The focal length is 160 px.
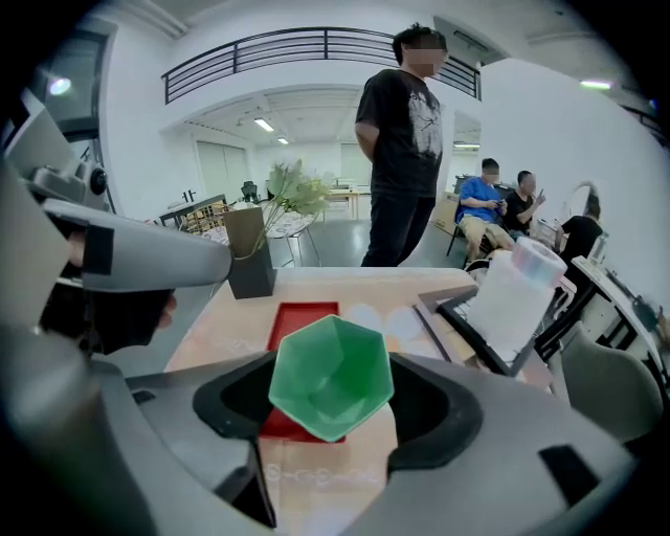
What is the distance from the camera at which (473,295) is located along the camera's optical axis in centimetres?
22.8

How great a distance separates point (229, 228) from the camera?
0.264m

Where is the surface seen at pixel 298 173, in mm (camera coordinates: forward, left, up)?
(223, 58, 156)

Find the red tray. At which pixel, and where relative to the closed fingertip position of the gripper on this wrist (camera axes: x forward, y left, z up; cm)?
(300, 320), offset (13.9, 4.9, -2.7)

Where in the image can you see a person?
(403,136)

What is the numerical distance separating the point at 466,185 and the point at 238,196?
5214 mm

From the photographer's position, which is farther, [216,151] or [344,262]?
[216,151]

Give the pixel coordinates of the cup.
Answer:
(331, 376)

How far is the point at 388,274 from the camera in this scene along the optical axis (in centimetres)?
35.2

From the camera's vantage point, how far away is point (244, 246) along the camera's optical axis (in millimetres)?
282

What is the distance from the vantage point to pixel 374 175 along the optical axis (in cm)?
62.9

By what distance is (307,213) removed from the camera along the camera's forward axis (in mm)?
315

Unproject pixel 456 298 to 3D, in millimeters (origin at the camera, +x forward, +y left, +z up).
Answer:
(227, -206, -47)

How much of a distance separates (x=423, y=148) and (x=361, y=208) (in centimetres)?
334.8

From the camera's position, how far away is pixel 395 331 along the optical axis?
23.1cm

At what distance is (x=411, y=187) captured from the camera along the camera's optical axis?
22.60 inches

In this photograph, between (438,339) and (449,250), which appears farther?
(449,250)

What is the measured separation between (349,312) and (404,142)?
2.202ft

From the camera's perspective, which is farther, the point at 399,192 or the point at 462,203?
the point at 462,203

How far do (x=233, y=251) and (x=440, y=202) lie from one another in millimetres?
3289
